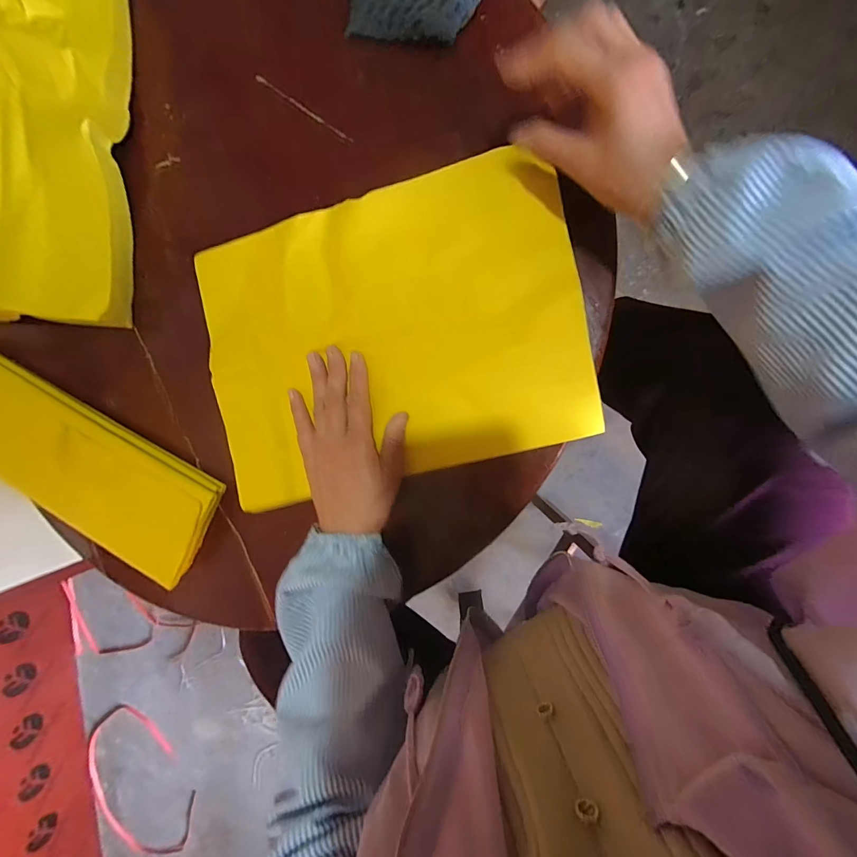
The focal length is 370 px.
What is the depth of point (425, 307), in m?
0.345
